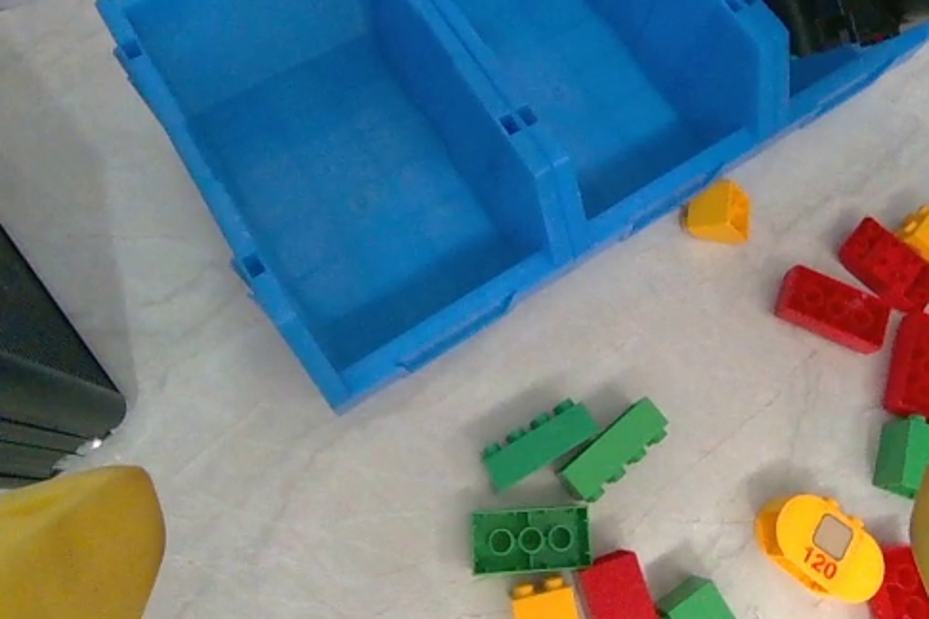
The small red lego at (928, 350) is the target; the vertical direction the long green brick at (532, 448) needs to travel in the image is up.
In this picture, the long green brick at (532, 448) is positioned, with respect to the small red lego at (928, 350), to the left.
